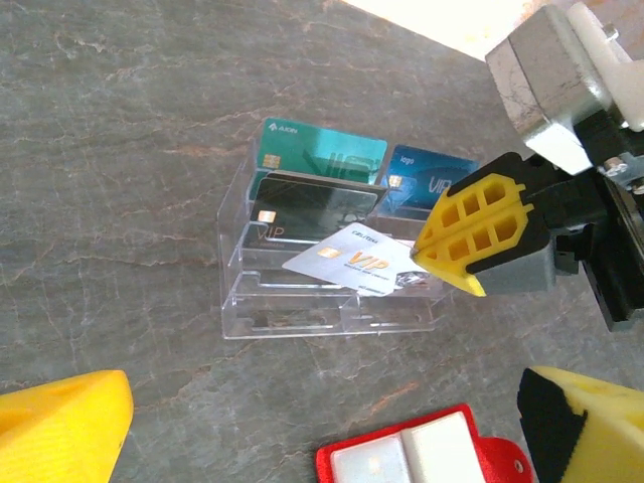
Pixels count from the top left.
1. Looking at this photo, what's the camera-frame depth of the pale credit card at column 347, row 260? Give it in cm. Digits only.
22.7
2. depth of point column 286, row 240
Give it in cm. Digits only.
27.2
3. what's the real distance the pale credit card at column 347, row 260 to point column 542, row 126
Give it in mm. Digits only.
130
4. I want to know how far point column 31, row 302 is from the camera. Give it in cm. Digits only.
24.1
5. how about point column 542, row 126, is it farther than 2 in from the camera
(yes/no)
yes
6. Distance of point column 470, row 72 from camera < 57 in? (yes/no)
yes
